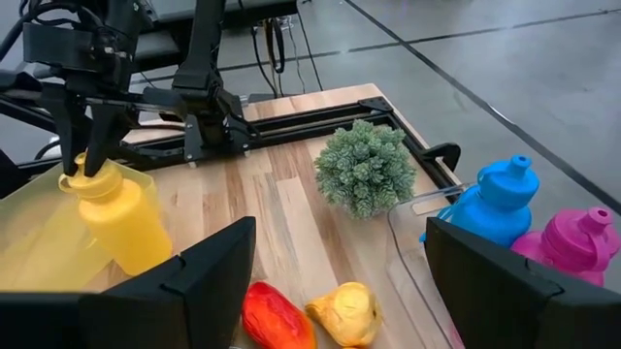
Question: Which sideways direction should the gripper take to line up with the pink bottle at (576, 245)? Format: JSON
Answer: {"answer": "right"}

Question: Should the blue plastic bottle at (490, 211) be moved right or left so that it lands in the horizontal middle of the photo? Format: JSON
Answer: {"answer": "left"}

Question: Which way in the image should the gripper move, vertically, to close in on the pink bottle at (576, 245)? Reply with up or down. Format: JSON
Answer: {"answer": "down"}

